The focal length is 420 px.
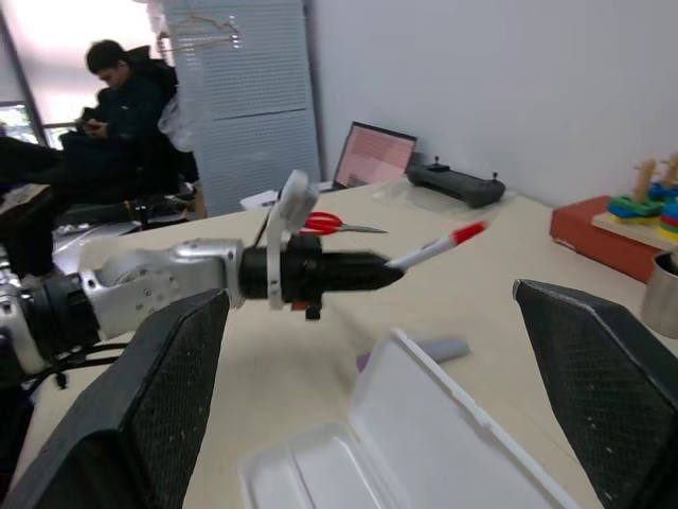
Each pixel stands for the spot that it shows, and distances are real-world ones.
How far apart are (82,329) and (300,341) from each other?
0.218 metres

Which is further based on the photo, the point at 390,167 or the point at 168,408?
the point at 390,167

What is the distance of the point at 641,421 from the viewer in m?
0.062

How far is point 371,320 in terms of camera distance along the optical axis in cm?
48.8

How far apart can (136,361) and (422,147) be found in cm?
114.2

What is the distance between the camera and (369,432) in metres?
0.325

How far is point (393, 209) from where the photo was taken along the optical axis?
32.52 inches

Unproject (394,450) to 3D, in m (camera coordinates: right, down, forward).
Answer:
(0.041, 0.139, 0.298)

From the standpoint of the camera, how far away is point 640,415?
0.062m

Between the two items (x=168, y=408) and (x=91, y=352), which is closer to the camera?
(x=168, y=408)

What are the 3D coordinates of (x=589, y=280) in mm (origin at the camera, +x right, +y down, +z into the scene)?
(333, 32, 548)

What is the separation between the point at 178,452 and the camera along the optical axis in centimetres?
7.0

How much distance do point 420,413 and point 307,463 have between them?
0.337ft

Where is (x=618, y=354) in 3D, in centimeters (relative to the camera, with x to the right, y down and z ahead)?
(4.5, 1.6, 6.7)

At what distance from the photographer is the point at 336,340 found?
45.6cm

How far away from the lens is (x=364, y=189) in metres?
0.943

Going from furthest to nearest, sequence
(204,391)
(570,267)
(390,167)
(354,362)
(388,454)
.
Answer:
(390,167), (570,267), (354,362), (388,454), (204,391)

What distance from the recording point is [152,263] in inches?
12.36

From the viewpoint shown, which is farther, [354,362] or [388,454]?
[354,362]

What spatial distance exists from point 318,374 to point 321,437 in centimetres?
7.7

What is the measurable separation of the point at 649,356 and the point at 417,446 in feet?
0.794

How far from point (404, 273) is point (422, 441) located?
140mm

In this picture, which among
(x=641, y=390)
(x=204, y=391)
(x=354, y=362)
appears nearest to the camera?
(x=641, y=390)
